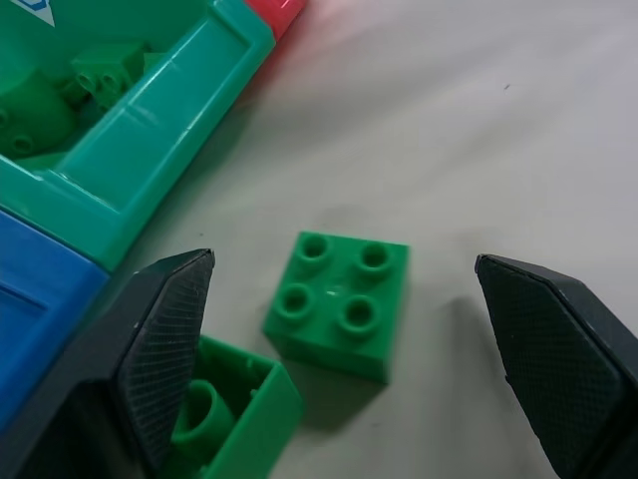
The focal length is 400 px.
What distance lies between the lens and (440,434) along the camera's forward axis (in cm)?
9.3

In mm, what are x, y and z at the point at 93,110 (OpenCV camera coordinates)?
(-120, -70, 207)

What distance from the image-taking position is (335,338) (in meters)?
0.096

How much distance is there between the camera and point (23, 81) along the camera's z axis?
7.18 inches

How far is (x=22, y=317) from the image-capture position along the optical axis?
102 millimetres

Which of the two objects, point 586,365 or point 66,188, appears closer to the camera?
point 586,365

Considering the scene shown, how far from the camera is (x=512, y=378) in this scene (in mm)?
83

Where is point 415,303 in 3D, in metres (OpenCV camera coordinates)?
(0.028, 0.018, 0.115)

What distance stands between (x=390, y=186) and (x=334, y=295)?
5.7 cm

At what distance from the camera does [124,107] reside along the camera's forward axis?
0.433 feet

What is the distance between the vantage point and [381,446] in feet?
0.313

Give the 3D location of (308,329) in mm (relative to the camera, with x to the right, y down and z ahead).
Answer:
(-2, 22, 99)

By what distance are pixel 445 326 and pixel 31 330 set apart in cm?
11.1

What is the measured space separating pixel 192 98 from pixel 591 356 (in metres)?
0.144

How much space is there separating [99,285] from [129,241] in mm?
17

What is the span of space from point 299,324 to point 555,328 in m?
0.056

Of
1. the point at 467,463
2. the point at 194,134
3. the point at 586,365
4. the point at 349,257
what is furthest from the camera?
the point at 194,134

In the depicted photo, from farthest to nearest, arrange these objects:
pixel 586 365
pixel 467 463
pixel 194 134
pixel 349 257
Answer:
1. pixel 194 134
2. pixel 349 257
3. pixel 467 463
4. pixel 586 365

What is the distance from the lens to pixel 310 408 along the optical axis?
0.106 m

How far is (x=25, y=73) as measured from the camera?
0.615 ft

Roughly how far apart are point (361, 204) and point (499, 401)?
0.076 meters

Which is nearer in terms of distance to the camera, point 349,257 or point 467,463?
point 467,463

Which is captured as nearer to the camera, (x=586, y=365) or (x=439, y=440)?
(x=586, y=365)
